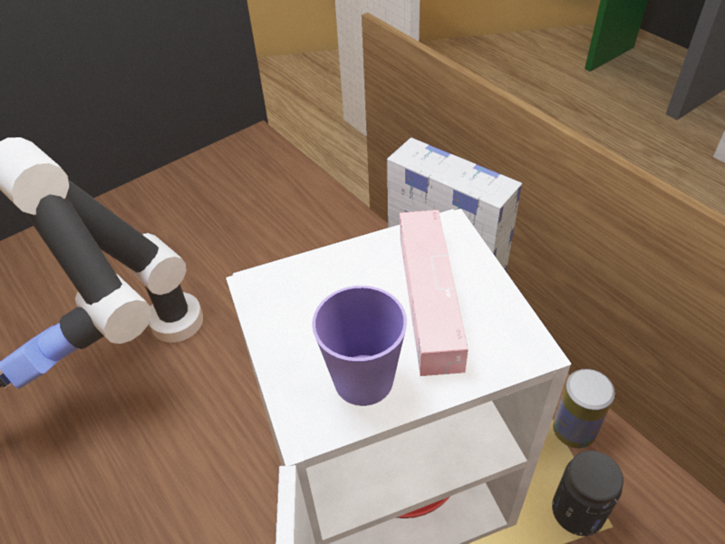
**How much more distant than the box at (432, 296) is the jar at (587, 492)?**
Approximately 0.186 meters

**How much more distant than the cup at (361, 335) is the can at (583, 408)?**
Approximately 0.290 meters

**How much more distant than the spot at pixel (468, 394) is the spot at pixel (190, 441)?**
Approximately 0.420 meters

**How much more distant than the spot at pixel (479, 534) is the spot at pixel (621, 395)?**
Approximately 0.636 meters

**How much more distant than the spot at pixel (417, 499) is the spot at pixel (633, 179)?**
Approximately 0.457 meters

**what depth is the spot at pixel (304, 489) at**
Approximately 0.620 meters

**How far does the cup at (361, 335) sit from the jar at (587, 492)?**
Approximately 0.412 meters

